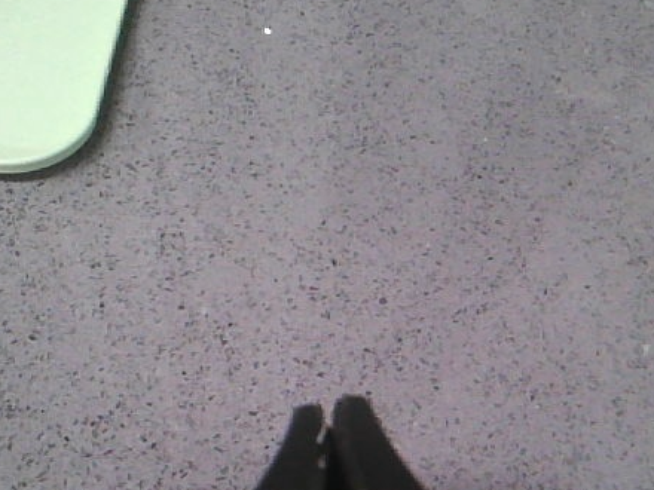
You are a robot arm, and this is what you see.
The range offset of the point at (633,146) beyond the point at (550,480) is 102 mm.
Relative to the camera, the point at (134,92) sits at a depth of 346 mm.
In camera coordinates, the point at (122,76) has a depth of 352 mm.
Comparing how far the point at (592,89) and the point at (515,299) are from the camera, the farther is the point at (592,89).
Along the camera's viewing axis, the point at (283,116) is 351 mm out.
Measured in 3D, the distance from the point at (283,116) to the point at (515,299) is 138 mm.
